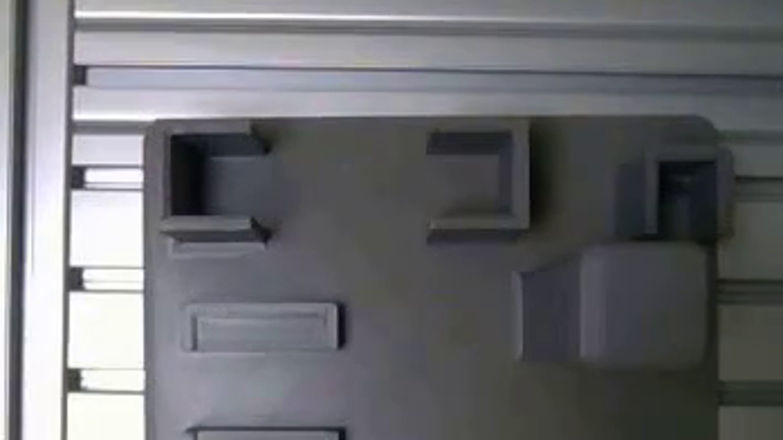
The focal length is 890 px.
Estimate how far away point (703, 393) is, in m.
0.334
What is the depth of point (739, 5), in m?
0.335
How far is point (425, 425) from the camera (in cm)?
33.3
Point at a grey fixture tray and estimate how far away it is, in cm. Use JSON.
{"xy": [431, 337], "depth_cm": 33.2}
